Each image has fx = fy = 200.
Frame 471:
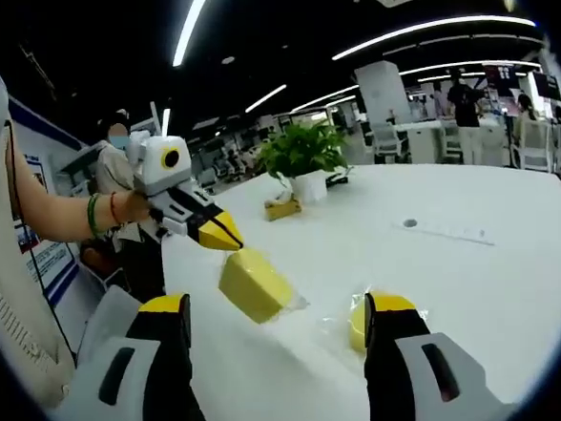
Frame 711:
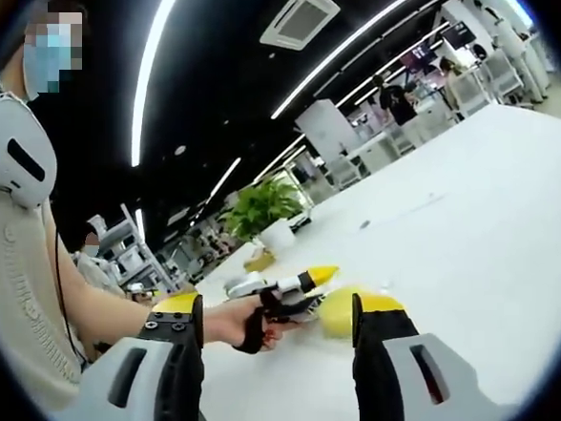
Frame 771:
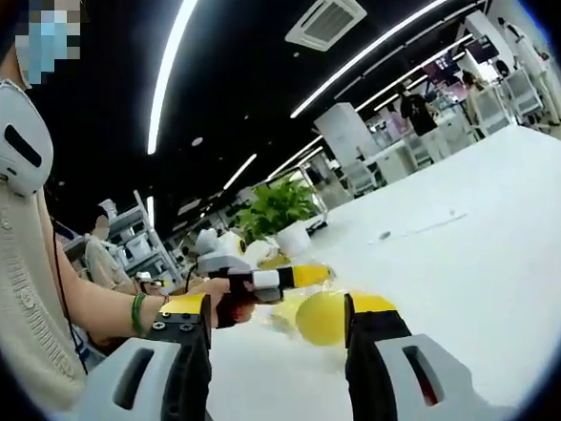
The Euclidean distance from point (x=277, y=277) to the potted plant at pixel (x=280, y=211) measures 604 mm.
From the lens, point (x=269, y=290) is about 246 mm away.
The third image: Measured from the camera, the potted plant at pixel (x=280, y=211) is 842 mm away.
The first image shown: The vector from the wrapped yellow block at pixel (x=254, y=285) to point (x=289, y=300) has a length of 43 mm.
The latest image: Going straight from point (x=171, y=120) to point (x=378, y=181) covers 3386 mm.
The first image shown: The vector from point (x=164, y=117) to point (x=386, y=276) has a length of 4940 mm.
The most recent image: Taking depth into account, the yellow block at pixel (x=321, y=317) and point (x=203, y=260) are 179 mm apart.
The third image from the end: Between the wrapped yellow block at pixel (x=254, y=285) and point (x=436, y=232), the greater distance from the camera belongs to point (x=436, y=232).
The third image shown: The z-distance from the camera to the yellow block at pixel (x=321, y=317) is 225 mm.
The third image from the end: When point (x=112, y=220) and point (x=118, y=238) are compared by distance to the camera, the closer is point (x=112, y=220).
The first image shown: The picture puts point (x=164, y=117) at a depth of 3698 mm.
